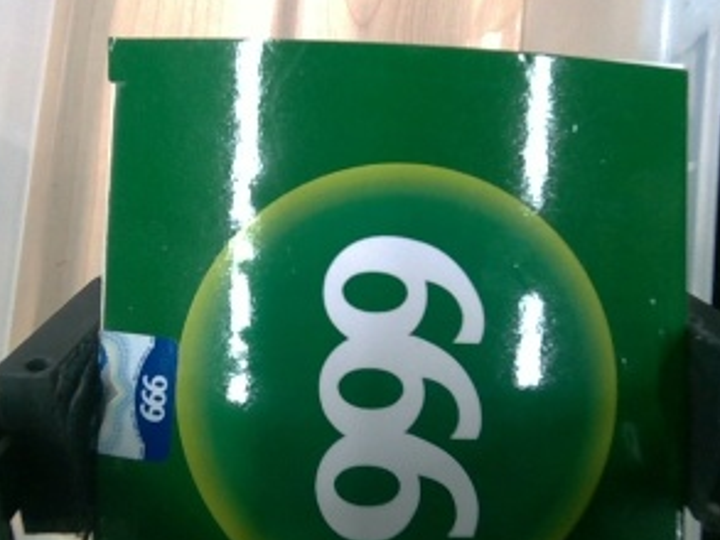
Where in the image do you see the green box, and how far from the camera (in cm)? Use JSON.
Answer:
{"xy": [396, 298], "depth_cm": 7.0}

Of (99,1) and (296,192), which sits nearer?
(296,192)

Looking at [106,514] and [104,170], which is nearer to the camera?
[106,514]

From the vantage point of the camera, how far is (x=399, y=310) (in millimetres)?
70

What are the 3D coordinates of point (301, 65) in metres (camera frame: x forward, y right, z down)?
(0.069, -0.008, -0.027)

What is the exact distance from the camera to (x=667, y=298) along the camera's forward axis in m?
0.075

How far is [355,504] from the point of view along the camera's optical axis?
0.232ft

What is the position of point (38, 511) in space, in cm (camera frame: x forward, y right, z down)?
(6.8, -4.3, 3.2)

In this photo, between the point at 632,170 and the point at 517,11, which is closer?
the point at 632,170

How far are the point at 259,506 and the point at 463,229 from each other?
0.045 metres

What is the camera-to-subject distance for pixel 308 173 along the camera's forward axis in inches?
2.73

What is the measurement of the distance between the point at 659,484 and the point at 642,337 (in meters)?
0.020

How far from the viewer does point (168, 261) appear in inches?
2.70

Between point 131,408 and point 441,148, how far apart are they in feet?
0.176

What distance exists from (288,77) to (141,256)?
0.100 feet

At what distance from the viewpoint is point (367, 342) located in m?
0.070

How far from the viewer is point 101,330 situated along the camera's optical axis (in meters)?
0.069

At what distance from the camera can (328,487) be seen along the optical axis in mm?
70
